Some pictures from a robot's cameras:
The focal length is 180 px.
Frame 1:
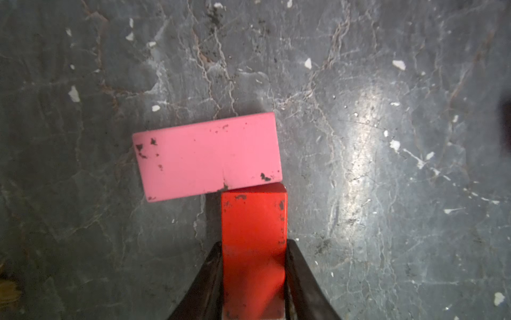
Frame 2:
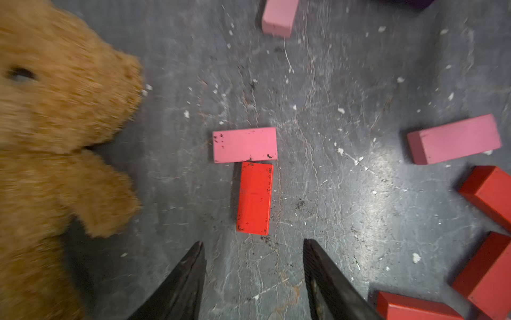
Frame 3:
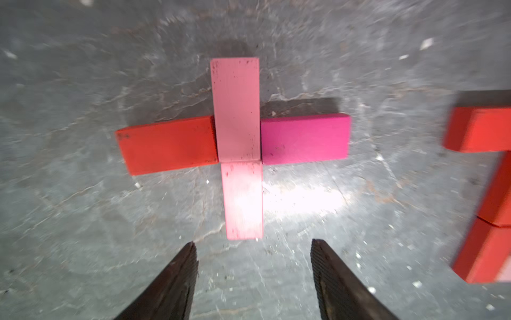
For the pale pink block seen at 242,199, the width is 0.029 meters.
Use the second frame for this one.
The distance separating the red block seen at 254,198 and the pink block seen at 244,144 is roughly 0.046 meters.
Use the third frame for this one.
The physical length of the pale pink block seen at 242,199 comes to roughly 0.059 meters.
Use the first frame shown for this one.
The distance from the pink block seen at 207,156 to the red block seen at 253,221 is 0.031 meters.
